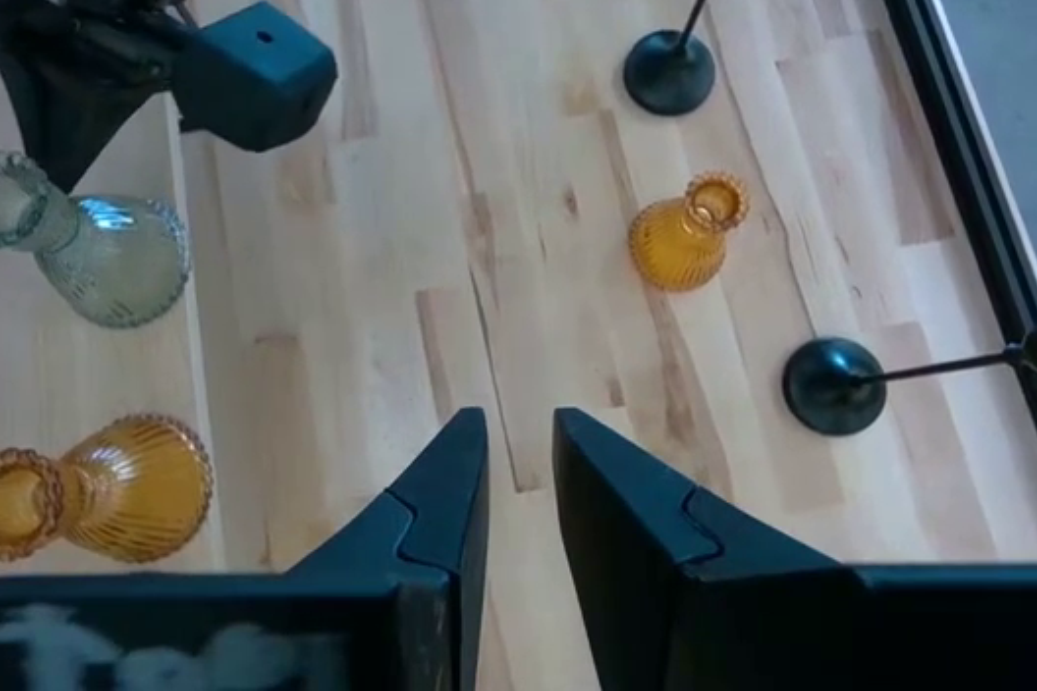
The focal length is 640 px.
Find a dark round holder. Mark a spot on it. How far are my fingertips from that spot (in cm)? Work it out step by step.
Where the fingertips would meet: at (535, 445), depth ≈ 10.9 cm
Dark round holder: at (668, 73), depth ≈ 47.5 cm
Forward = object depth - fingertip depth = 47.5 - 10.9 = 36.6 cm
Right of the fingertips ≈ 13.5 cm
Down from the fingertips ≈ -21.5 cm
Total distance = √(forward² + right² + down²) = √(36.6² + 13.5² + (-21.5)²) = 44.5 cm
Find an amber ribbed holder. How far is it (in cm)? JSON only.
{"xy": [114, 497], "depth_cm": 27.1}
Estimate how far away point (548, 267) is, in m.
0.469
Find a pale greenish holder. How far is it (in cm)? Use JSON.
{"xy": [107, 240], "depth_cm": 29.9}
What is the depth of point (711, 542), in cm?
6.3
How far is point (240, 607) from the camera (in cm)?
3.3
